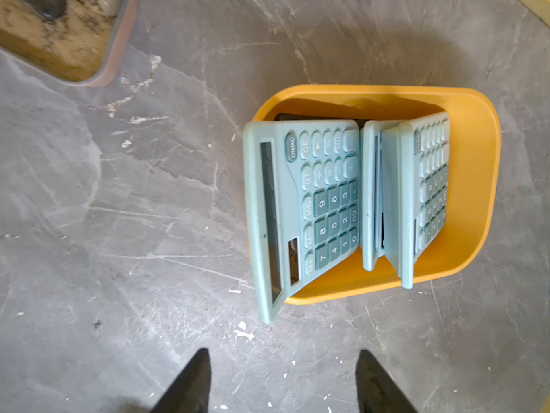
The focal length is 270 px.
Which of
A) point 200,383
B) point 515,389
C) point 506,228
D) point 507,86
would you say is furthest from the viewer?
point 515,389

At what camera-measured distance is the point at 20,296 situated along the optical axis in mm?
233

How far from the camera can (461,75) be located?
30.8cm

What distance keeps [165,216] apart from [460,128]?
30.6 centimetres

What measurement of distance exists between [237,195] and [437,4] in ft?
0.922

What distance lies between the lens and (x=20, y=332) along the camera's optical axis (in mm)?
238

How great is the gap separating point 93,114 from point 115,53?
0.187ft

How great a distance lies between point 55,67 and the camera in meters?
0.179

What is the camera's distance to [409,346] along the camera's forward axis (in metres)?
0.363

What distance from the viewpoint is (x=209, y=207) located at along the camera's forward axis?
0.260 meters

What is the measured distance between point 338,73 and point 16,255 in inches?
12.75

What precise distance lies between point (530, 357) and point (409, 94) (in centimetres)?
50.4

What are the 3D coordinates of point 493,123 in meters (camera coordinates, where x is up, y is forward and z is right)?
(0.072, 0.249, 0.203)

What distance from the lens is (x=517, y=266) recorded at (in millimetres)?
391

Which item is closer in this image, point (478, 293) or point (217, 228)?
point (217, 228)

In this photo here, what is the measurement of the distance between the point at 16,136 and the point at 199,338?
22.7cm

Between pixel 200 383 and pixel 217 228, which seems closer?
pixel 200 383

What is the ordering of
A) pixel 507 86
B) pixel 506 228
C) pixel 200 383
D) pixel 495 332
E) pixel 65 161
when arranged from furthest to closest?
1. pixel 495 332
2. pixel 506 228
3. pixel 507 86
4. pixel 65 161
5. pixel 200 383

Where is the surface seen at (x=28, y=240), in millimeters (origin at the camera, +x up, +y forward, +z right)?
(-27, 227, -205)

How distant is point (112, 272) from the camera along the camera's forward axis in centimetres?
24.8

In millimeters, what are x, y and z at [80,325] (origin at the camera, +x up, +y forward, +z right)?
(-103, 250, -179)

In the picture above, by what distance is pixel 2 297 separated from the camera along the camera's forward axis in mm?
229

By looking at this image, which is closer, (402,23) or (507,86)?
(402,23)
